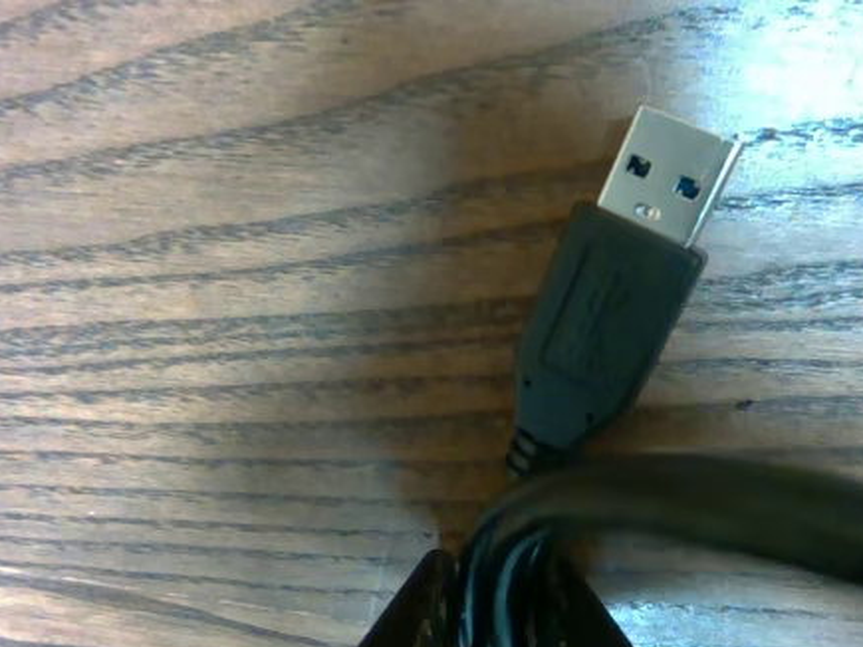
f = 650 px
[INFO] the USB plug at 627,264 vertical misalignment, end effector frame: 48 millimeters up.
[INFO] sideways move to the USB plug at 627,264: 15 millimeters to the right.
